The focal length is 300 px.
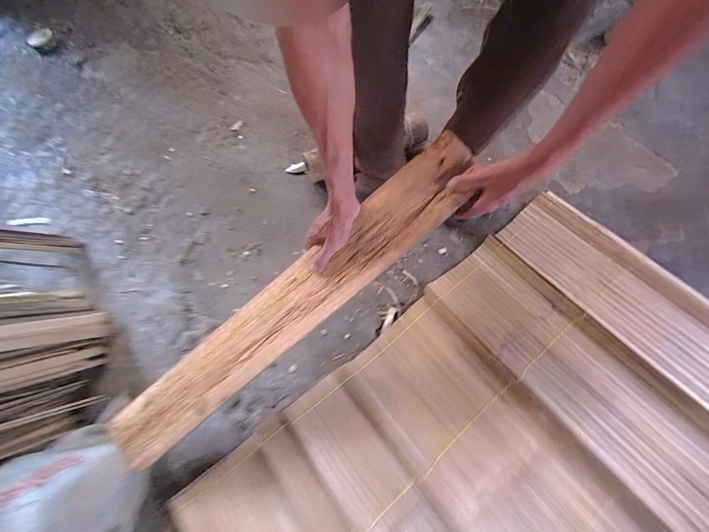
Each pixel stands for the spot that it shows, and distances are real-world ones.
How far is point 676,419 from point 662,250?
38.3 cm

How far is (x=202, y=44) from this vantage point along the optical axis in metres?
1.036

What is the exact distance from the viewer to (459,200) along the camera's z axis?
486mm

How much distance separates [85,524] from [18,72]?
4.442 feet

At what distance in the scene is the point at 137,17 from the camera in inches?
43.31

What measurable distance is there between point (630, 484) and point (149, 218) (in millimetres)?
1229

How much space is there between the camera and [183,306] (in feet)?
2.425

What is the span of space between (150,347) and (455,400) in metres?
0.706

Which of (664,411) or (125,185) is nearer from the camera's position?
(664,411)

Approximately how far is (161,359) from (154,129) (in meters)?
0.699

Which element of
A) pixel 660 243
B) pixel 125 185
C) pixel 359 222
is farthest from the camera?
pixel 125 185

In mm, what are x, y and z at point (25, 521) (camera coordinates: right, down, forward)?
(-443, 344, 409)

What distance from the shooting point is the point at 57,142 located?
92.2 cm

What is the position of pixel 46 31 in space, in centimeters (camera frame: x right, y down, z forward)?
(-109.3, -83.1, 107.8)

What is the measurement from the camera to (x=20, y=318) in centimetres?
64.5

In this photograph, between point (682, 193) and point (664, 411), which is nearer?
point (664, 411)

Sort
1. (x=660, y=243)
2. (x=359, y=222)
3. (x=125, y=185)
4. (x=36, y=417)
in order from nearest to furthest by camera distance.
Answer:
1. (x=359, y=222)
2. (x=36, y=417)
3. (x=660, y=243)
4. (x=125, y=185)

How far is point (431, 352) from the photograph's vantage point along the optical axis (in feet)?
2.220

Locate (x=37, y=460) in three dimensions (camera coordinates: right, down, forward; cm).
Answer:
(-52.4, 32.2, 50.3)

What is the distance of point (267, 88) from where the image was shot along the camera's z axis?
3.227ft

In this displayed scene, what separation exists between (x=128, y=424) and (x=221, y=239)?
439 mm

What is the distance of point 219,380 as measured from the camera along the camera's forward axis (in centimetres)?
54.8
